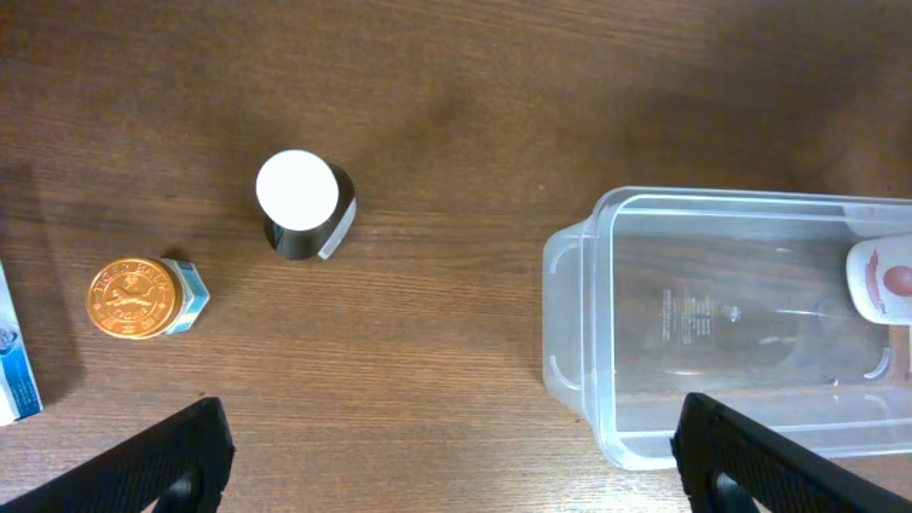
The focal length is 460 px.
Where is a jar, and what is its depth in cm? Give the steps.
Position in the image: (147, 299)
Edge pixels: (148, 258), (148, 337)
Size in the image = 337 - 258 = 79 px
Real size ~ 3.7 cm
Distance = focal length * real size / size in the image = 460 * 3.7 / 79 = 21.5 cm
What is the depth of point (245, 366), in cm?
27.2
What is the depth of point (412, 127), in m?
0.303
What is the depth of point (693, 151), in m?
0.344
